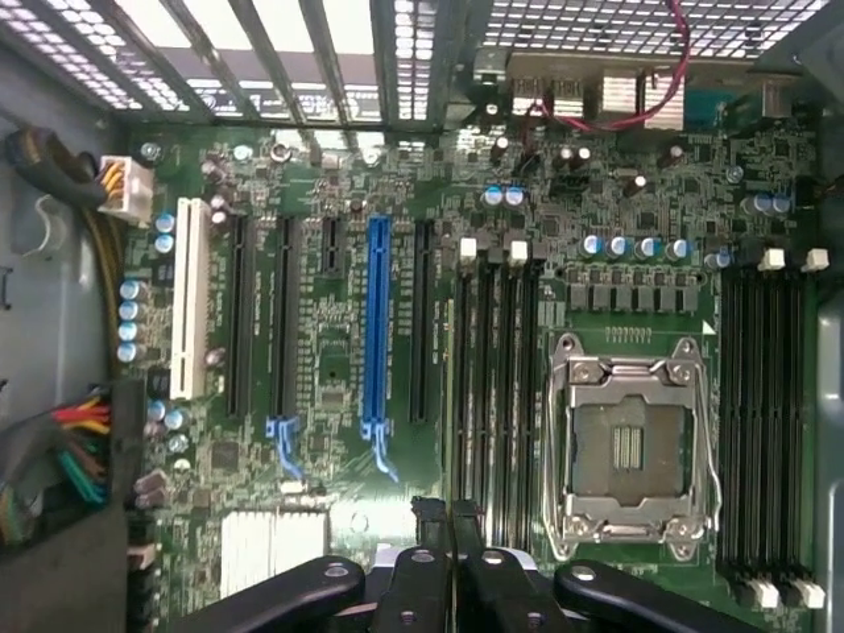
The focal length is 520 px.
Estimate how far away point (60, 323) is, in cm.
20.3
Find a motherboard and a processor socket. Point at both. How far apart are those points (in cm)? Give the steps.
Motherboard: pixel (508, 322), depth ≈ 23.7 cm
Processor socket: pixel (628, 460), depth ≈ 23.6 cm
Difference across the image ≈ 8.4 cm
Depth difference = 23.7 - 23.6 = 0.1 cm
Distance = √(difference across the image² + depth difference²) = √(8.4² + 0.1²) = 8.4 cm
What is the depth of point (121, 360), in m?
0.227
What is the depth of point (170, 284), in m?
0.233
